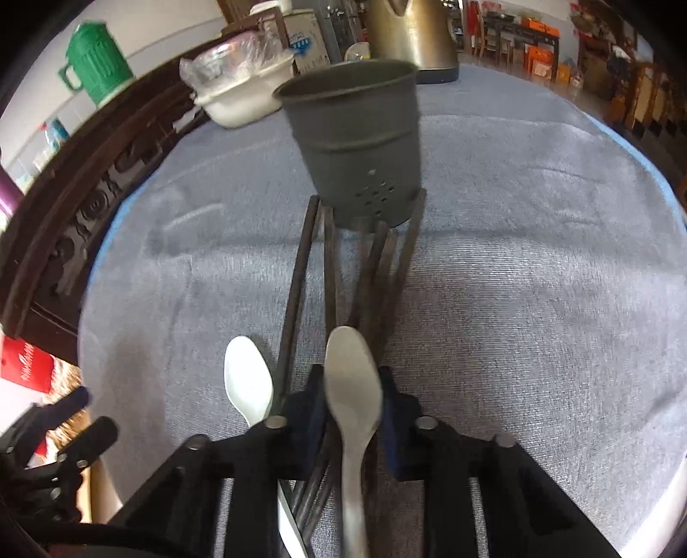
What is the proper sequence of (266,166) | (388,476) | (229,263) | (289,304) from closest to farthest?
(388,476) → (289,304) → (229,263) → (266,166)

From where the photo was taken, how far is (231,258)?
19.4 centimetres

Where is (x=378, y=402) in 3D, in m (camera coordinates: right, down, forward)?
(0.013, 0.041, 0.102)

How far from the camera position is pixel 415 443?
74 mm

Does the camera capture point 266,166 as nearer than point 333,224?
No

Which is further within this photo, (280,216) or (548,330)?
(280,216)

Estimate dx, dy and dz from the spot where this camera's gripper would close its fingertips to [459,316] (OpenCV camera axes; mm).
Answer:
(61, -29, 8)

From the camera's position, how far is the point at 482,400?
116 millimetres

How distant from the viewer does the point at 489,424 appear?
0.359ft

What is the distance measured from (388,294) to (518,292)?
8.1cm

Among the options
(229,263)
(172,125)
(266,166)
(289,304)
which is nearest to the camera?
(289,304)

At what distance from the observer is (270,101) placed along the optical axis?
0.321m

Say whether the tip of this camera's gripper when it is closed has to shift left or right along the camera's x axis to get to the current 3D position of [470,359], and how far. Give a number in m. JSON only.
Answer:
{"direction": "right", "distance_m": 0.063}

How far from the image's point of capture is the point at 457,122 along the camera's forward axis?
226 mm

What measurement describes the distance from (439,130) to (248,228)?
0.215 m

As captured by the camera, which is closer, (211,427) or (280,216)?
(211,427)

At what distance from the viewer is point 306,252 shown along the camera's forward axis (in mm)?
176

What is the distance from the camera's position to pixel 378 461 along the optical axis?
0.374 feet

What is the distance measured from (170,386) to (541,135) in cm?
44.1

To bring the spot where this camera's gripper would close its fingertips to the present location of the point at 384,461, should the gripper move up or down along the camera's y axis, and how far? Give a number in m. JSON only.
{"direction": "down", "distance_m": 0.043}

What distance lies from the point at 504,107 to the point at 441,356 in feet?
1.157

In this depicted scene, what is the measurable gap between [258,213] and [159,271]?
0.121m

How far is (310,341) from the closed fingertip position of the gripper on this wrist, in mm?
33

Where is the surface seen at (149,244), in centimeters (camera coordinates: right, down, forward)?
(-23.5, -6.9, 24.3)

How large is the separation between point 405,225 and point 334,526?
0.626 ft

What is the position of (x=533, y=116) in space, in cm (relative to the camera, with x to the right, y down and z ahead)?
(24.6, -24.7, 21.8)

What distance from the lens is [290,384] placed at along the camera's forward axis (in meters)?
0.141
